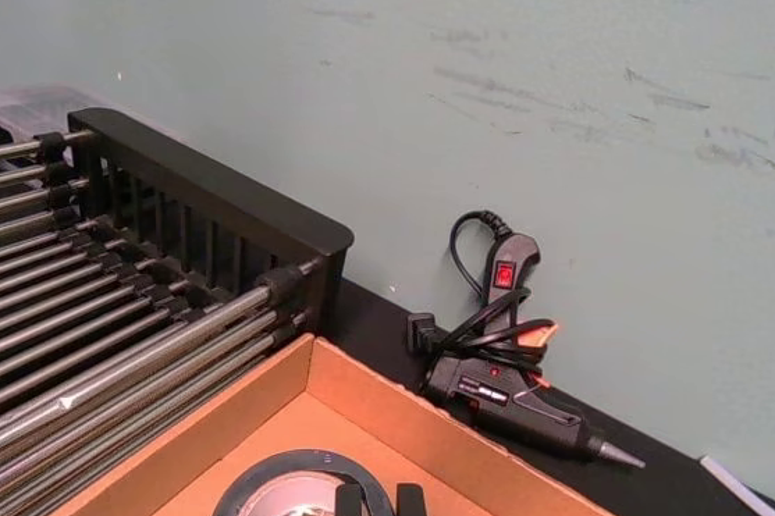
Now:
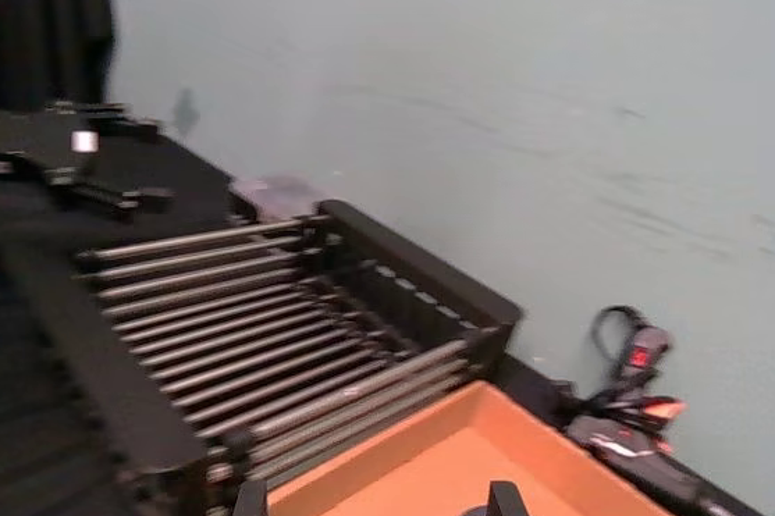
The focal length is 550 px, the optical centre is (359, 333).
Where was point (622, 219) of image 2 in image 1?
[468, 96]
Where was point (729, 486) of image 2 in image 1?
[616, 411]
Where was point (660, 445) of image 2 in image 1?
[538, 380]
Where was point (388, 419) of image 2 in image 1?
[168, 416]
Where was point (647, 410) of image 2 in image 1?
[519, 341]
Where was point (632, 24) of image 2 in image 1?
out of view
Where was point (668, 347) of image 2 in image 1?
[537, 257]
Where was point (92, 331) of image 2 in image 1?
out of view
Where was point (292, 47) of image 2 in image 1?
out of view
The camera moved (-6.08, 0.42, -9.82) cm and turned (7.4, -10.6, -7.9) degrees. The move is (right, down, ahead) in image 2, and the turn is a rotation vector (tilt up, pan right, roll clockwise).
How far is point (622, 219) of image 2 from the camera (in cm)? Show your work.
Match in image 1: (468, 96)
Lens distortion: small
With the camera's turn undone = (468, 96) rotated by (-7.4, 10.6, 7.9) degrees = (599, 189)
Disparity in y = 189 - 219 = -30 px
Pixels from centre = 189 - 333 = -144 px
Depth = (focal length × move down - pixels from centre × move ahead) / disparity = (550 × 0.42 - (-144) × (-9.82)) / (-30) = (231 - 1414.08) / (-30) = -1183.08 / (-30) = 39.4 cm
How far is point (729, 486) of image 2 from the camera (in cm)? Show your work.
Match in image 1: (616, 411)
Lens distortion: small
With the camera's turn undone = (616, 411) rotated by (-7.4, 10.6, 7.9) degrees = (744, 547)
Disparity in y = 547 - 486 = 61 px
Pixels from centre = 547 - 333 = 214 px
Depth = (focal length × move down - pixels from centre × move ahead) / disparity = (550 × 0.42 - 214 × (-9.82)) / 61 = (231 - (-2101.48)) / 61 = 2332.48 / 61 = 38.2 cm
